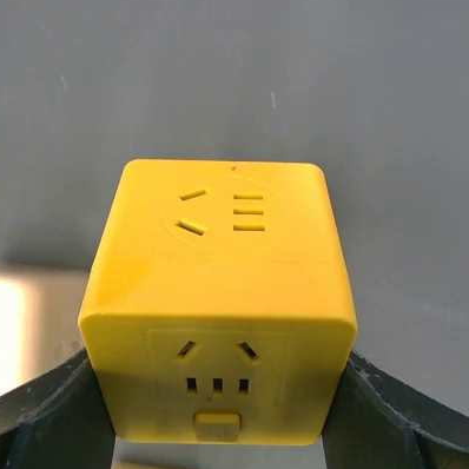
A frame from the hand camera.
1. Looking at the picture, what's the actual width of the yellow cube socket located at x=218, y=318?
roughly 5.6 cm
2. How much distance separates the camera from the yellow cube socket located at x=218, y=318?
roughly 9.2 cm
